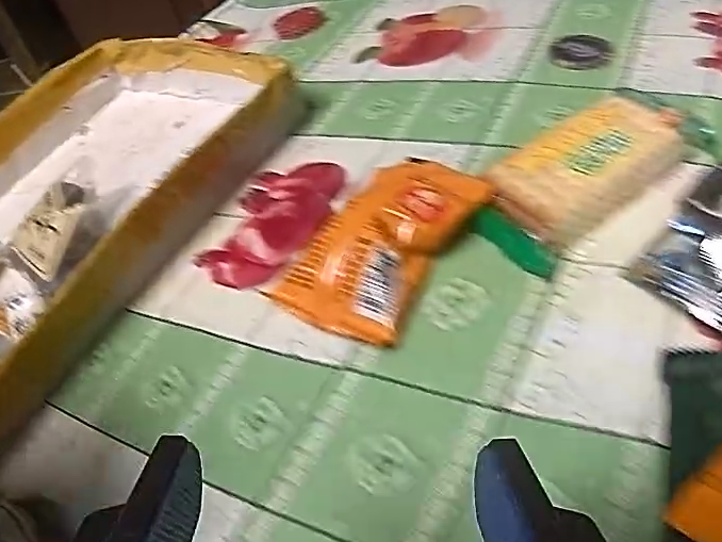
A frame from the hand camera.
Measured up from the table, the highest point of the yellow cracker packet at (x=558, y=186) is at two centimetres.
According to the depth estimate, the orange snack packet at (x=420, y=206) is twenty-five centimetres from the camera.
